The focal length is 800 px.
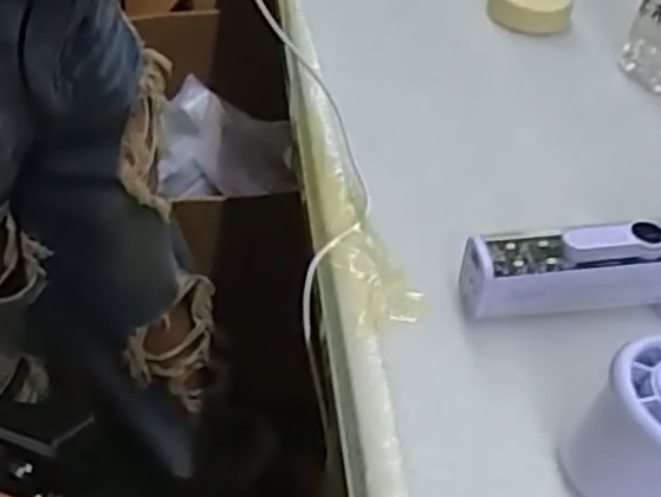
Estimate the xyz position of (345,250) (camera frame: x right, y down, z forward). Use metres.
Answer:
(0.008, 0.001, 0.419)

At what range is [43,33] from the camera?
1.749 ft

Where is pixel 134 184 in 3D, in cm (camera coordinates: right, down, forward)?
(-17.6, -5.8, 71.0)

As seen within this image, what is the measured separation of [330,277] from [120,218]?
380 mm

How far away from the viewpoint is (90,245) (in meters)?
0.747

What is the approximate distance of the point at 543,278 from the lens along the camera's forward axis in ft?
1.228

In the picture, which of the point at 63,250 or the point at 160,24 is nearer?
the point at 63,250

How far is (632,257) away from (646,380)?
0.301 feet

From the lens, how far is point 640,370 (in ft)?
1.002

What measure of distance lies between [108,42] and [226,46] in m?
0.909

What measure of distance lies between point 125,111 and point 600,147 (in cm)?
40.4

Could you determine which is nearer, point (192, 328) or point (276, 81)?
point (192, 328)

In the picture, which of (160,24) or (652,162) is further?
(160,24)

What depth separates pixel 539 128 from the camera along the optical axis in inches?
27.84

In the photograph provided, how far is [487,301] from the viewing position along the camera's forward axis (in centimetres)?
38.2

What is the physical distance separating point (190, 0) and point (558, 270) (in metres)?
1.014

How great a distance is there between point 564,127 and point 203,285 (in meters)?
0.426

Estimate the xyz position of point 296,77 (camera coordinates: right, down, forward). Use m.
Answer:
(-0.021, -0.104, 0.487)

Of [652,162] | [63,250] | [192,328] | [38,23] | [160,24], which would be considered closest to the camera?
[38,23]

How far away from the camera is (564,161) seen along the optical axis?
2.355ft

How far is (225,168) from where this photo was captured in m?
1.087

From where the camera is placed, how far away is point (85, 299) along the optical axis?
0.789m

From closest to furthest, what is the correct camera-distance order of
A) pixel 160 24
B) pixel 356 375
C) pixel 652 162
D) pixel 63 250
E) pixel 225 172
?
1. pixel 356 375
2. pixel 652 162
3. pixel 63 250
4. pixel 225 172
5. pixel 160 24
